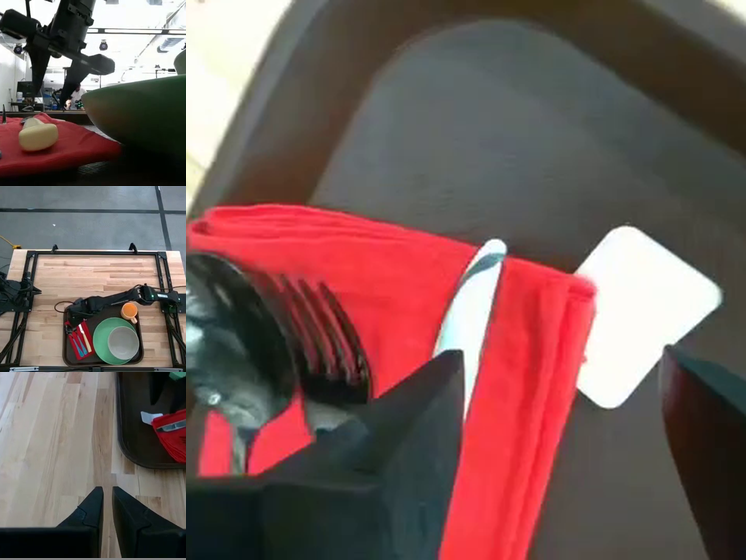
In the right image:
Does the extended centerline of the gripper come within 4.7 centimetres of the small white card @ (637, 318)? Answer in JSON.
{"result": true}
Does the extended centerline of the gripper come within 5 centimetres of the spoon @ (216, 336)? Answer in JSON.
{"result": false}
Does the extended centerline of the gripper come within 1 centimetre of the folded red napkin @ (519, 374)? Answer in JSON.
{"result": false}
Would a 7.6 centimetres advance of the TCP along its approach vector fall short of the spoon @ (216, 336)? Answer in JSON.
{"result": false}
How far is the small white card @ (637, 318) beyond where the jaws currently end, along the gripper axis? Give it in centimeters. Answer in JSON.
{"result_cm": 3.8}
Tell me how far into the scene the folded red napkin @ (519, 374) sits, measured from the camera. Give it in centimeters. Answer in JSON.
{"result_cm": 14.9}
